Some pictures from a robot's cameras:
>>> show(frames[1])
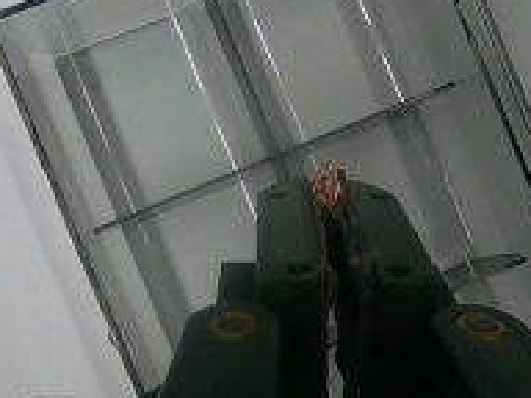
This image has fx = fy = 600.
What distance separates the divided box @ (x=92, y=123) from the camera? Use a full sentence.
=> From the lens, the divided box @ (x=92, y=123) is about 19.9 centimetres away.
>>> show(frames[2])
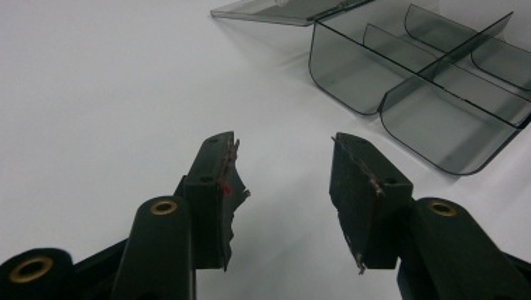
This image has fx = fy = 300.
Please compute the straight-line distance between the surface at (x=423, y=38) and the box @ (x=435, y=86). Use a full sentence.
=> From the surface at (x=423, y=38) to the box @ (x=435, y=86) it is 14.8 centimetres.
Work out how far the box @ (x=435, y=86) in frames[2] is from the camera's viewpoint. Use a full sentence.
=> The scene depth at the box @ (x=435, y=86) in frames[2] is 14.8 centimetres.
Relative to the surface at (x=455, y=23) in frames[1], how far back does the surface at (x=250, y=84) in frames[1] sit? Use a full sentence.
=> Subtracting the depth of the surface at (x=455, y=23) in frames[1] from that of the surface at (x=250, y=84) in frames[1] gives 3.0 centimetres.
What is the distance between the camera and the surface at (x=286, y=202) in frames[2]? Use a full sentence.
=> The estimated depth of the surface at (x=286, y=202) in frames[2] from the camera is 15.4 centimetres.
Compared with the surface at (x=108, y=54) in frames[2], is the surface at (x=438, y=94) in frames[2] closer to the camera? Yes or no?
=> yes
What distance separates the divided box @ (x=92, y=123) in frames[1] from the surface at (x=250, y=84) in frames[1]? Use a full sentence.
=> The distance separating the divided box @ (x=92, y=123) in frames[1] and the surface at (x=250, y=84) in frames[1] is roughly 5.4 centimetres.
